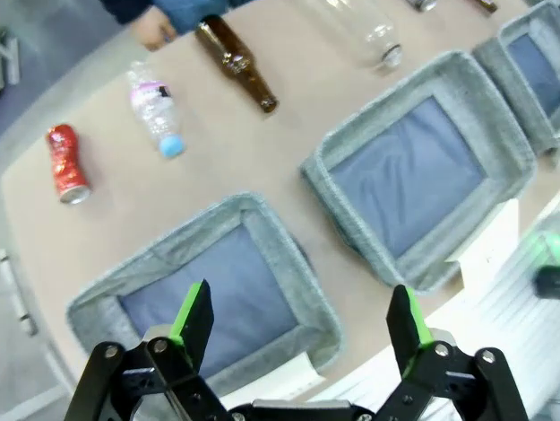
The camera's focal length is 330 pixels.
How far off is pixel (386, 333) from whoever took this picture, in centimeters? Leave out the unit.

42.5

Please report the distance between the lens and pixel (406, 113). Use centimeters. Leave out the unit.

45.5

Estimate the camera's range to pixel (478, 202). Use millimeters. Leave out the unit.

435

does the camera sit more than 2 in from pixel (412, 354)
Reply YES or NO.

YES.

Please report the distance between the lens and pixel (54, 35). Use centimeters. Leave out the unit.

147.8

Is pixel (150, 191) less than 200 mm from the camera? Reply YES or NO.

NO.

